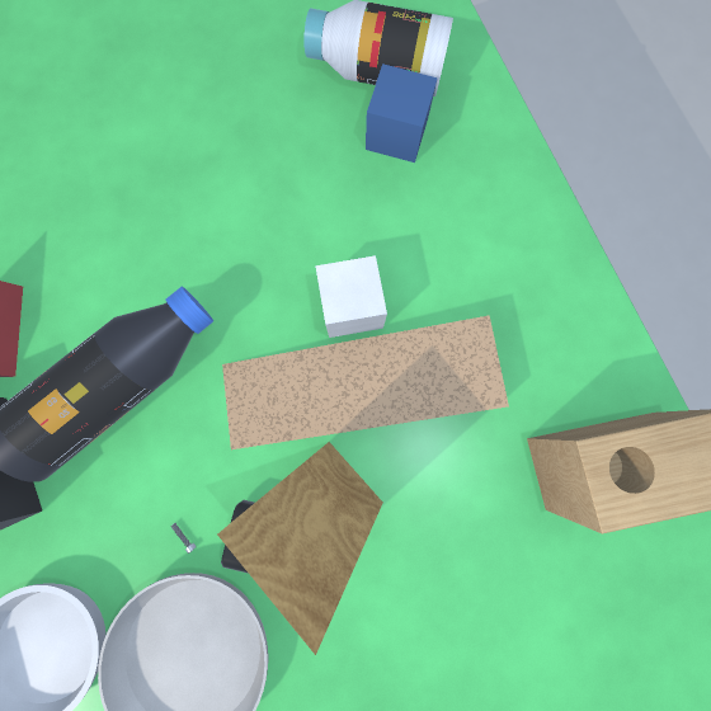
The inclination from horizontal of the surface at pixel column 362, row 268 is 0 degrees.
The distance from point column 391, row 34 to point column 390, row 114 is 57 millimetres.
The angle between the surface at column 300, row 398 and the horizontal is 9 degrees.
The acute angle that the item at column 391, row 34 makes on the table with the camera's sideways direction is 12 degrees.
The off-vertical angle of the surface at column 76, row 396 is 69 degrees.
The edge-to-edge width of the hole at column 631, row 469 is 24 millimetres.
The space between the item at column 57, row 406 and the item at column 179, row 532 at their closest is 75 millimetres.
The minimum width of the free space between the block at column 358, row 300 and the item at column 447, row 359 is 8 millimetres.
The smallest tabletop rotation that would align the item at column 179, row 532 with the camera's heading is 41 degrees.
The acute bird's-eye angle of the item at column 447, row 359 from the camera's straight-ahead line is 81 degrees.
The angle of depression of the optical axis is 80 degrees.
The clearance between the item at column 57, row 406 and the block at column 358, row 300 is 74 millimetres.
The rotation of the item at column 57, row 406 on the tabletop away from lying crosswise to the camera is 41 degrees.
